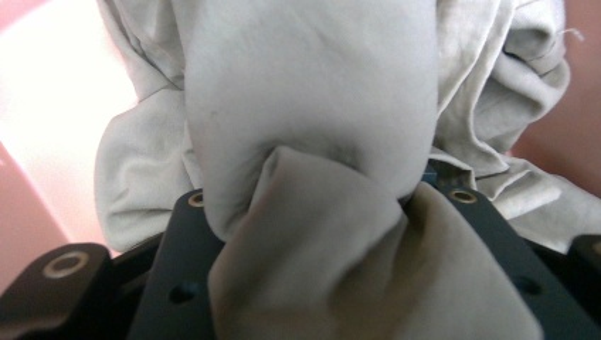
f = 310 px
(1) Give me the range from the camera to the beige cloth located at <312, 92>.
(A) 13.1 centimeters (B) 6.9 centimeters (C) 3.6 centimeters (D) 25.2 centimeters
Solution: (B) 6.9 centimeters
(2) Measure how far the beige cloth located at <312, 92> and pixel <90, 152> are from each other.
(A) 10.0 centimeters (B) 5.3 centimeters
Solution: (A) 10.0 centimeters
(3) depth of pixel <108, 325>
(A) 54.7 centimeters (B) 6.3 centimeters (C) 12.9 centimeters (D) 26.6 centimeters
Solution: (B) 6.3 centimeters
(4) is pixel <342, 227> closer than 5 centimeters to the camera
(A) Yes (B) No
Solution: (B) No
